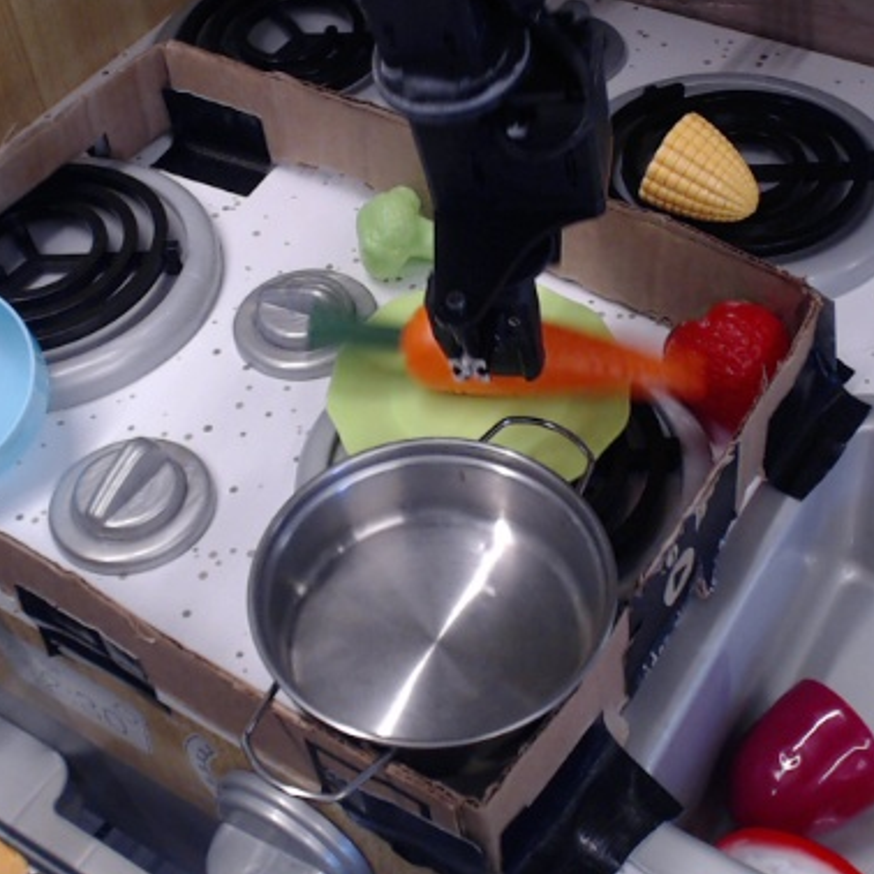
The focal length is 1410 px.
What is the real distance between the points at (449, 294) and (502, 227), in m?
0.025
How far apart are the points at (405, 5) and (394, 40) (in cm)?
1.3
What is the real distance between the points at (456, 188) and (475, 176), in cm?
0.7
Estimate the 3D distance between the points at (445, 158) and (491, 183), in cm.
1.4
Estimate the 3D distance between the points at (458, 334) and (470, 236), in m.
0.030
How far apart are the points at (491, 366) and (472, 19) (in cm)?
9.4
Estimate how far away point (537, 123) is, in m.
0.343
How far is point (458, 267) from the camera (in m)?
0.365
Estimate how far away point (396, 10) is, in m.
0.326
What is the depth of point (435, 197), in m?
0.370
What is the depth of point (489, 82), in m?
0.337
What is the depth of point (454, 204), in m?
0.372
